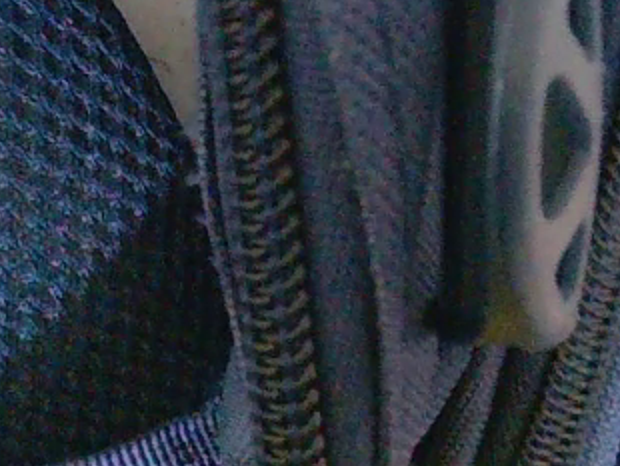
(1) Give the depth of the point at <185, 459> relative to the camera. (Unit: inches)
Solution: 4.9 inches
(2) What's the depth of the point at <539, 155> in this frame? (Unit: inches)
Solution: 2.5 inches
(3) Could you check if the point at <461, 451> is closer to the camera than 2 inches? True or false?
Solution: false
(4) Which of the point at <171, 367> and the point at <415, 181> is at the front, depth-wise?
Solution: the point at <415, 181>
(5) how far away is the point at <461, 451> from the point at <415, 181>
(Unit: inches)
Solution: 1.5 inches
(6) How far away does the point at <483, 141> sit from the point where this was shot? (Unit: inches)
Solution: 2.4 inches
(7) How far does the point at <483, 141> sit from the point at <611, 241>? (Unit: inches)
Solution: 0.9 inches
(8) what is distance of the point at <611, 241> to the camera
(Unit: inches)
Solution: 3.0 inches
